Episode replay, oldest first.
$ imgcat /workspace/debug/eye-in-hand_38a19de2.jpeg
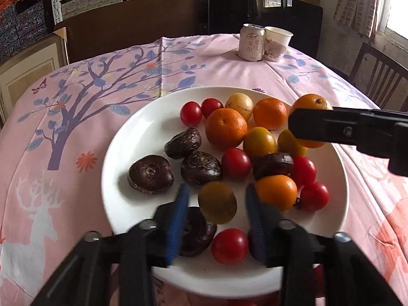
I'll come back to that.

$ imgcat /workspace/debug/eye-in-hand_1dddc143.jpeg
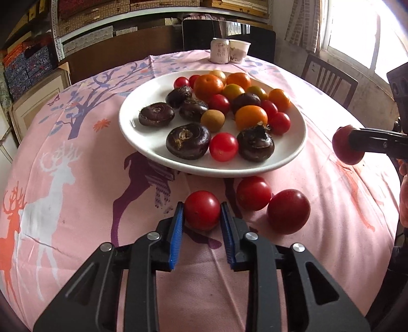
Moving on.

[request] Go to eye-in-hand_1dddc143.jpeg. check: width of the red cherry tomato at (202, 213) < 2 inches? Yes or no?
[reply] yes
